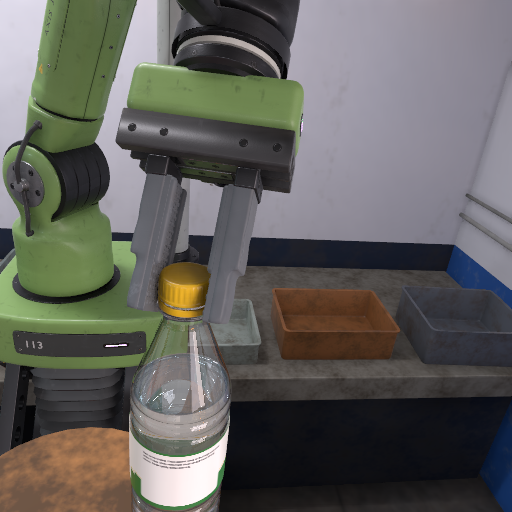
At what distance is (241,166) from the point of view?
24.1 centimetres

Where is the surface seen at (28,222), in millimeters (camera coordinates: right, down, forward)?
(-292, -43, 573)

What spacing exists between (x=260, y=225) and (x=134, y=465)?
1422mm

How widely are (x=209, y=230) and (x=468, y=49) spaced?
1.078 m

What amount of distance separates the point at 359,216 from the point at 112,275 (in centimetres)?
121.7

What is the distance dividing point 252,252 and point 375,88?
0.725m

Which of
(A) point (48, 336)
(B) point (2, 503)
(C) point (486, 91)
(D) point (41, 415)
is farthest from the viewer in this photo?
(C) point (486, 91)

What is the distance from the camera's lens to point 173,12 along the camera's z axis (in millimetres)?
588

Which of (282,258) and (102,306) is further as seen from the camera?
(282,258)

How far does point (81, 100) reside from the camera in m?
0.520

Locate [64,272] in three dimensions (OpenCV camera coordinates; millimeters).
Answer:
(-259, 22, 605)

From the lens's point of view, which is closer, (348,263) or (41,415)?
(41,415)

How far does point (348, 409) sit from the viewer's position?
1.377 m

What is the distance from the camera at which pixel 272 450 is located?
4.647 feet

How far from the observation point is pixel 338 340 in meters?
1.216

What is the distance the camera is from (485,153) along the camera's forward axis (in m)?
1.647

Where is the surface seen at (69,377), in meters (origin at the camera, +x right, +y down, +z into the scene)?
(-0.299, 0.195, 0.717)

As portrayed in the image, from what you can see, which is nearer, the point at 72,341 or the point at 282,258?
the point at 72,341

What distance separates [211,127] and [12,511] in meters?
0.368

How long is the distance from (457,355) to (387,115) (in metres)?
0.832

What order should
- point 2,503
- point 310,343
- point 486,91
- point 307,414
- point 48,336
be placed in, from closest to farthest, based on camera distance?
point 2,503, point 48,336, point 310,343, point 307,414, point 486,91

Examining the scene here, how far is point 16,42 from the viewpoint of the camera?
4.353ft

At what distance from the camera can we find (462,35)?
1.470m
